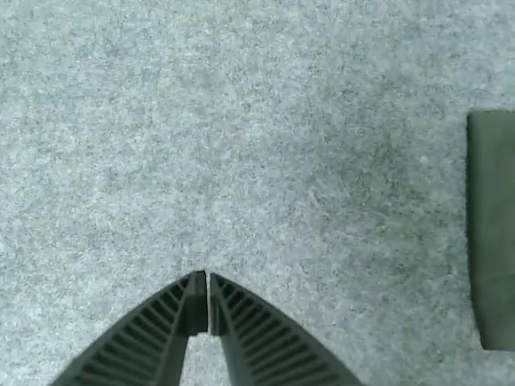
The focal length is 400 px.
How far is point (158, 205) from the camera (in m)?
0.296
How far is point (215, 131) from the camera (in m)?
0.297
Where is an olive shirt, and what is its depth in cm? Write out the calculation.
Location: (492, 226)
Edges: (490, 110), (490, 350)
Apparent size = 350 - 110 = 240 px
Physical size ~ 16.5 cm
Depth = focal length * physical size / apparent size = 400 * 16.5 / 240 = 27.5 cm
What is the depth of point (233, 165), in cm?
29.4
